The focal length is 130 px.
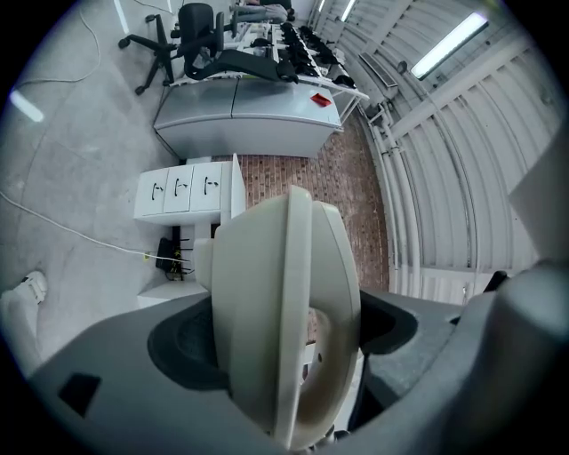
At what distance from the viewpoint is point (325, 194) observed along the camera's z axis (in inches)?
56.92

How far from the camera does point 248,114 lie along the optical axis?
754 mm

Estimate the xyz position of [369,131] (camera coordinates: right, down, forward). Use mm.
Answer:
(1377, -1542, 1759)

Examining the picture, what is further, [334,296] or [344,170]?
[344,170]

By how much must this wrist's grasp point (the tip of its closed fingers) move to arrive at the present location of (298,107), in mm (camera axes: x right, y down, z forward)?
(79, -935, 713)

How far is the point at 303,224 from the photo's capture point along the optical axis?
7.3cm

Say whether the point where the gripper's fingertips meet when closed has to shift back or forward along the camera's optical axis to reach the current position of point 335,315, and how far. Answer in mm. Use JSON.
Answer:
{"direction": "back", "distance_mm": 39}

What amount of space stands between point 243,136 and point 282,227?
48.33 inches

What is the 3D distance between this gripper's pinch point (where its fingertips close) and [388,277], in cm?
208.5

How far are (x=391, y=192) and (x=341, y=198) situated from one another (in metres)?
0.690

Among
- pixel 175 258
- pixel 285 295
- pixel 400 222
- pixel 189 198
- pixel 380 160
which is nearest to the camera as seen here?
pixel 285 295

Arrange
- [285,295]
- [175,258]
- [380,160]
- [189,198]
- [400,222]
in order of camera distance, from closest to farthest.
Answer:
[285,295], [189,198], [175,258], [400,222], [380,160]

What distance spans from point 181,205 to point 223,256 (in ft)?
2.690

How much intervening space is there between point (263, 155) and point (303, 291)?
1.535 meters

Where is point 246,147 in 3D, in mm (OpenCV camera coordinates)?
(-380, -727, 1145)

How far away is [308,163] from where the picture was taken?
4.760ft

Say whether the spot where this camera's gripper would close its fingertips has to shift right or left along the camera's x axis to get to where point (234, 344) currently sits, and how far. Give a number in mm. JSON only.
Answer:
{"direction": "left", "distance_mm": 42}

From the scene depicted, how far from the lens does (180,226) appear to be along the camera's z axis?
1.055 metres

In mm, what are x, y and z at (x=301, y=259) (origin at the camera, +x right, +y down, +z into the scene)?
(8, 19, 68)

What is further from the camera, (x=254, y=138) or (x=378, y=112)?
(x=378, y=112)

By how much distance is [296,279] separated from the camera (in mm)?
66

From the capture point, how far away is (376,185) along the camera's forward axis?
162.4 cm

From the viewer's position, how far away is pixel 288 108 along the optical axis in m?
0.808

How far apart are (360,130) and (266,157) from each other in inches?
64.74

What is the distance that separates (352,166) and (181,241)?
210.7 cm

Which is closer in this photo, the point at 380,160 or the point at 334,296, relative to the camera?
the point at 334,296

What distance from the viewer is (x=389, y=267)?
4.950 ft
